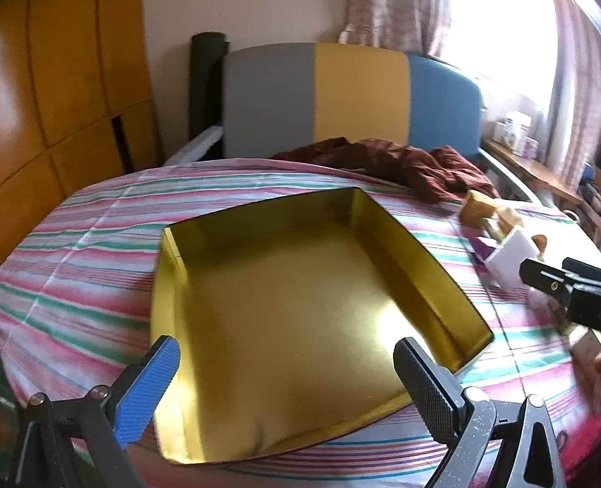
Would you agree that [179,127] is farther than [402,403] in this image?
Yes

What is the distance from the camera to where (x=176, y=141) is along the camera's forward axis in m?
1.222

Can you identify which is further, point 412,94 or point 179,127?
point 179,127

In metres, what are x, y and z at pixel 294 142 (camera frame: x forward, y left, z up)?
(0.948, 0.021, 0.398)

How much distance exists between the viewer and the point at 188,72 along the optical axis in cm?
99.1

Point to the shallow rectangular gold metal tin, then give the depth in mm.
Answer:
(421, 280), 267 mm

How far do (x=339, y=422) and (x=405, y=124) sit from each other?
3.388 feet

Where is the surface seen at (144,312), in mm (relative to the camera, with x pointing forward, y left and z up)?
(246, 177, -76)

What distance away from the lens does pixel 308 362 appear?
212 mm

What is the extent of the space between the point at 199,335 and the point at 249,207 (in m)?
0.173

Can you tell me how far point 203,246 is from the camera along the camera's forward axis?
0.327m

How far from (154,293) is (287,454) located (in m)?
0.181

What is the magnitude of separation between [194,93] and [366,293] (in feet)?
3.690

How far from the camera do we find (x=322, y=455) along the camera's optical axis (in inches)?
5.73

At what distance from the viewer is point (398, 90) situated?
0.831 metres

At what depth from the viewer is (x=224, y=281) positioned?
285 millimetres

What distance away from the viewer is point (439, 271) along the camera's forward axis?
23.5cm

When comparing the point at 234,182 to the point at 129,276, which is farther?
the point at 234,182
